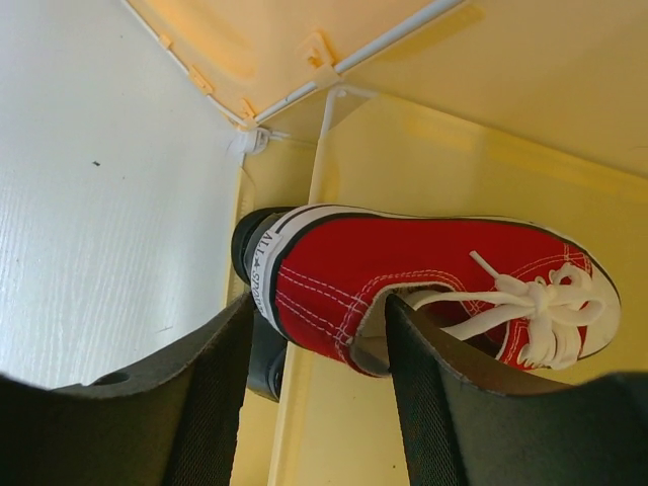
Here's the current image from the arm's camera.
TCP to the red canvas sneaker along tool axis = 1.5 centimeters
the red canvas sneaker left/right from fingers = 8.6 centimeters right
